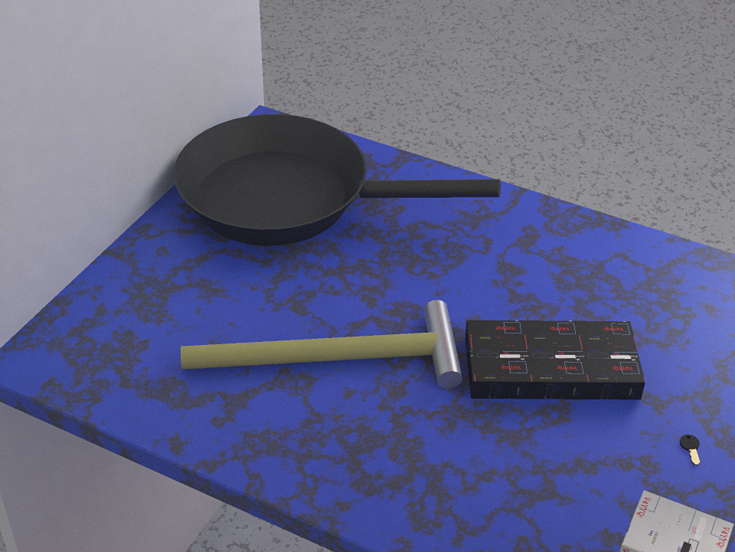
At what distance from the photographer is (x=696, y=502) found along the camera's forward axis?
3.795ft

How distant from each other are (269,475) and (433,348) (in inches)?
9.19

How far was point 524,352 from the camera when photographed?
126.7 centimetres

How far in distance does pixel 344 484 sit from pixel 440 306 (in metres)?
0.253

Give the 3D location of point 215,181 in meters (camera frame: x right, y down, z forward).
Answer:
(-0.195, -0.121, 1.522)

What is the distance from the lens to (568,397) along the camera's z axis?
4.109ft

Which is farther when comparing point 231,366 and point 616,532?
point 231,366

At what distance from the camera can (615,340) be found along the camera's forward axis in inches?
50.53

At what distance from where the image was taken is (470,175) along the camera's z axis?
1548mm

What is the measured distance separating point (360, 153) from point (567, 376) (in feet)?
1.404

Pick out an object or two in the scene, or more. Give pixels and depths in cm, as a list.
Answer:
- key (690, 447): 120.5 cm
- pan (289, 179): 152.8 cm

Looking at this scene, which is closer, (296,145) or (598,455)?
(598,455)

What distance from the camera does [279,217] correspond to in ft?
4.820

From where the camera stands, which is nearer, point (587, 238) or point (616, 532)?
point (616, 532)

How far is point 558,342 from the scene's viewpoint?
1.279 m

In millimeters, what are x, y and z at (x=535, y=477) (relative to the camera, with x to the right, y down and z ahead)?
(167, 199, 1177)

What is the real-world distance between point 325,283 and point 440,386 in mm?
209

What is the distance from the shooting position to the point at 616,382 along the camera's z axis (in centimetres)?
123.8
